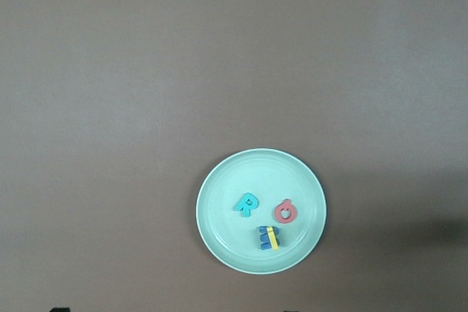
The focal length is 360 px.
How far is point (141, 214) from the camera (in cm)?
59.7
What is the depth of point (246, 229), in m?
0.58
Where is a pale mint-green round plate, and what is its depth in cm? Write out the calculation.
Pixel: (272, 175)
Edge pixels: (203, 240), (318, 182)
Span in pixels = √((318 − 203)² + (240 − 182)²) = 129 px
True span ≈ 19.9 cm
Distance from the camera = focal length × true span / span in pixels = 360 × 19.9 / 129 = 55.5 cm
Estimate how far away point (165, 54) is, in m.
0.55
